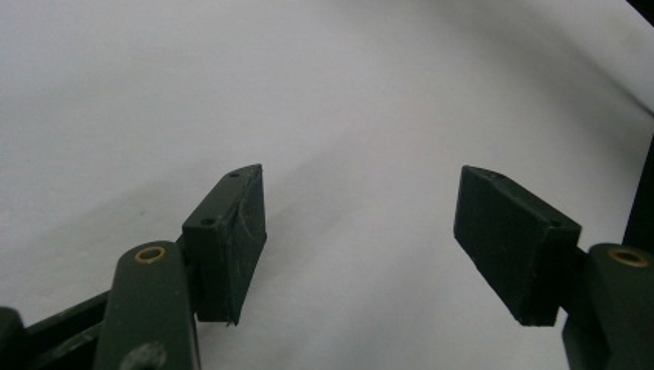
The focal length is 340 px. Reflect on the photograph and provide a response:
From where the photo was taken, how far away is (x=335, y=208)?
15.2 cm

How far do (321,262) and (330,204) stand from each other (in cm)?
2.7

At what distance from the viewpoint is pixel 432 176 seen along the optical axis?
0.183 meters

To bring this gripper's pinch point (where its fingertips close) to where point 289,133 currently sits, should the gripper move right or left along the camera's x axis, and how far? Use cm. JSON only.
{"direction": "left", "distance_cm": 2.8}

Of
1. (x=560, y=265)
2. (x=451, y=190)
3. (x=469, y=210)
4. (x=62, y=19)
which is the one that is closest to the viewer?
(x=560, y=265)

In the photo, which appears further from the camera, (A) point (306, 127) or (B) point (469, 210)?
(A) point (306, 127)

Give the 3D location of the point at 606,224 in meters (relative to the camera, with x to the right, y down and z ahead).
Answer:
(0.191, 0.027, 0.227)

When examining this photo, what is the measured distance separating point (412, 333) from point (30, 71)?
0.182m

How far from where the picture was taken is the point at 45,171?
11.4 centimetres

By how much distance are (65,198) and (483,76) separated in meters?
0.254

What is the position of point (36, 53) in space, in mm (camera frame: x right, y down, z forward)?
(-112, -51, 128)

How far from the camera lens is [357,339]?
0.132 m

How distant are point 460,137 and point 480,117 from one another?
3.0 cm

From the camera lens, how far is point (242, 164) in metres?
0.143

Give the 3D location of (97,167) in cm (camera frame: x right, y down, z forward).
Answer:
(-8.3, -0.7, 12.1)

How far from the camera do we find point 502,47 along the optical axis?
0.884ft

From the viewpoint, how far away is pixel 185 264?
0.067 meters

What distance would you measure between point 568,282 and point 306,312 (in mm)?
87

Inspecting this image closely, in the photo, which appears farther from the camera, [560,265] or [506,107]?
[506,107]

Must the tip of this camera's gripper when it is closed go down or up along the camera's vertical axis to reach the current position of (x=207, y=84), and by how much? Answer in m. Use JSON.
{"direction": "up", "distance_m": 0.048}

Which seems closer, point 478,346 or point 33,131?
point 33,131

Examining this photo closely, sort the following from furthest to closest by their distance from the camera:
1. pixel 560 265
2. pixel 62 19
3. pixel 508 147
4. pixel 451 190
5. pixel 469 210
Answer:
pixel 508 147, pixel 451 190, pixel 62 19, pixel 469 210, pixel 560 265

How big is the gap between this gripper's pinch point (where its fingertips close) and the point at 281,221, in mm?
42

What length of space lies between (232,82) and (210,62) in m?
0.014

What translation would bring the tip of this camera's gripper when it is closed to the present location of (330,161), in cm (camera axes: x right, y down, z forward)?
(-0.8, -1.4, 5.0)

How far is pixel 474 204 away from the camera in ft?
0.313

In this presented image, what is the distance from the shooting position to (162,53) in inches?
5.88
